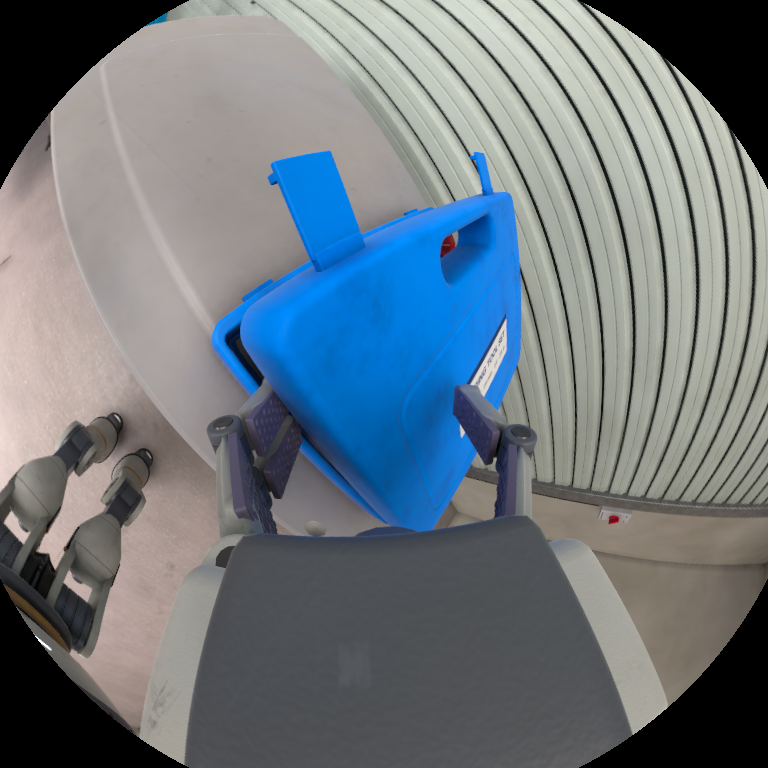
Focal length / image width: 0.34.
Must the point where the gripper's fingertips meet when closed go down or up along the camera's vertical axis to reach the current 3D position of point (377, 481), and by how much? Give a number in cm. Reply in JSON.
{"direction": "down", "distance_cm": 3.3}

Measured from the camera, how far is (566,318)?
18.83 inches

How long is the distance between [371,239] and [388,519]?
19.5 centimetres

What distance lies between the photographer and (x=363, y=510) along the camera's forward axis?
0.874 feet

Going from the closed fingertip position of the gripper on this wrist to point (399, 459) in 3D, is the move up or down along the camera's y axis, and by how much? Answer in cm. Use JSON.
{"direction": "down", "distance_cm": 2.5}

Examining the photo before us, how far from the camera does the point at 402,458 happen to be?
5.47 inches

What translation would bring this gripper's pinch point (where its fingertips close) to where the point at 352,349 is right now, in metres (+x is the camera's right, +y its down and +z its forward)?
(-0.007, -0.028, -0.041)

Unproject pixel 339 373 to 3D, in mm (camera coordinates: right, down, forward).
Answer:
(-15, -4, 89)

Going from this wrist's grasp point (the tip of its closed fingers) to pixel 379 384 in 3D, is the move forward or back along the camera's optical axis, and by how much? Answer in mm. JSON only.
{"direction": "back", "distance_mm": 24}

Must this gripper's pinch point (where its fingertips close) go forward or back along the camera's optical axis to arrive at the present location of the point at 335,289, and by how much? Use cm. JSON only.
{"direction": "back", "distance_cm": 5.3}

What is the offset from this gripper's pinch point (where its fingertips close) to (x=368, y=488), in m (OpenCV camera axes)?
(-0.004, 0.040, -0.001)

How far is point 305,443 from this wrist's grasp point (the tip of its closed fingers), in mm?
78

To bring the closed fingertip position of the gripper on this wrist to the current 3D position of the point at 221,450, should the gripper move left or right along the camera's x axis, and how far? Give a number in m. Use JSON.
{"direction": "left", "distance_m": 0.049}

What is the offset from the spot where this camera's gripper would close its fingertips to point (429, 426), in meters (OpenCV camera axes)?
(0.032, 0.010, 0.024)

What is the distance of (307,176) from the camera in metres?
0.07

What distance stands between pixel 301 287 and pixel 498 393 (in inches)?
10.54

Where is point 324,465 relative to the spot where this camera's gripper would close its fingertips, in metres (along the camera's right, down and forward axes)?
(-0.042, 0.047, 0.060)

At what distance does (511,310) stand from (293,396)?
0.26 meters

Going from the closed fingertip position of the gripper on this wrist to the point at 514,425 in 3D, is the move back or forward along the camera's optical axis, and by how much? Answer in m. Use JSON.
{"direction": "back", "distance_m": 0.033}

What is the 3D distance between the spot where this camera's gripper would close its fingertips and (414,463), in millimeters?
46
